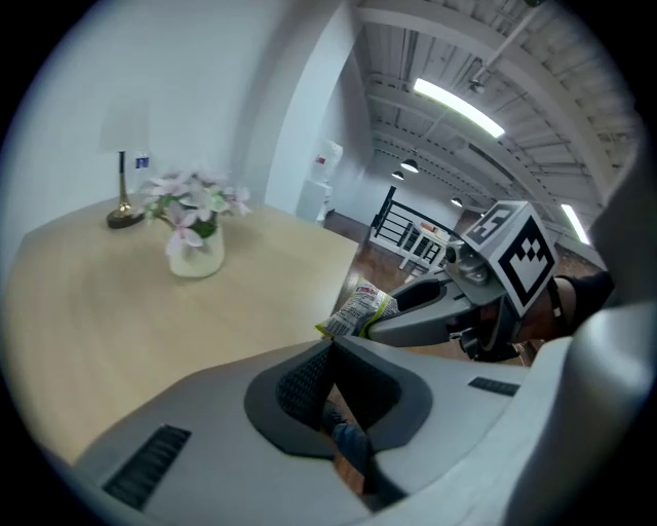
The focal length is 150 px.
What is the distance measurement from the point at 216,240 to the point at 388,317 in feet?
0.956

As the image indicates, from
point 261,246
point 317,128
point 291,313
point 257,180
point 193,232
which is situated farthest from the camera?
point 317,128

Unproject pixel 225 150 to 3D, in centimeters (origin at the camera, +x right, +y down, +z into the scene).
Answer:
(-66.4, -68.3, 74.4)

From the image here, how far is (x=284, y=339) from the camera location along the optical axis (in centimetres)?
20.7

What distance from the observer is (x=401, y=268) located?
2555 millimetres

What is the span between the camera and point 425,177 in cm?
467.9

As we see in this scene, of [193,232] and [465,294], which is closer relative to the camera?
[465,294]

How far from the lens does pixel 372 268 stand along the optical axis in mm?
2168

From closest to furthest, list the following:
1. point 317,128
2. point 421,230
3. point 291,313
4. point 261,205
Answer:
point 291,313 → point 261,205 → point 317,128 → point 421,230

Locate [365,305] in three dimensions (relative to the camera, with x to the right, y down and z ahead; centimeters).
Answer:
(3.4, 4.5, 14.3)

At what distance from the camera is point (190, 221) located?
0.164m

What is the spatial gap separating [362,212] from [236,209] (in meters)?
4.957

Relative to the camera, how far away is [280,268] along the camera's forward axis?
1.110 feet

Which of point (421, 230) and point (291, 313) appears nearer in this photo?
point (291, 313)

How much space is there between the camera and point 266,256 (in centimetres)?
35.9

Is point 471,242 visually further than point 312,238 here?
No

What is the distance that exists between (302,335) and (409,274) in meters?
2.615

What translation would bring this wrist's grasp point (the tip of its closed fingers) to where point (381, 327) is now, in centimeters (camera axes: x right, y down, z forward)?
(3.7, 0.7, 1.7)

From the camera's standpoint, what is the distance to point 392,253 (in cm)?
305.2

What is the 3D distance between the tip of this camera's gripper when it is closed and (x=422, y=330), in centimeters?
6.8

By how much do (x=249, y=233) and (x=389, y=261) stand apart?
8.358 feet

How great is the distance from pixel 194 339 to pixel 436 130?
4.655 meters

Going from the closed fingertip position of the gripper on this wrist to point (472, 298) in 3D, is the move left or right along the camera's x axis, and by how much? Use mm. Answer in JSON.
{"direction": "right", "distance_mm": 107}

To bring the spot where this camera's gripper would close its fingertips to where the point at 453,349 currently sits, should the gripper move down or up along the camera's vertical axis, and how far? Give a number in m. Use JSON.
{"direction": "down", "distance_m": 0.927}

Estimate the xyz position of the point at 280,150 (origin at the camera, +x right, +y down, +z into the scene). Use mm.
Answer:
(-346, -751, 916)

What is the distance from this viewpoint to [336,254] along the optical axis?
0.489 metres

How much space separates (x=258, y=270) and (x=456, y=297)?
12.95 inches
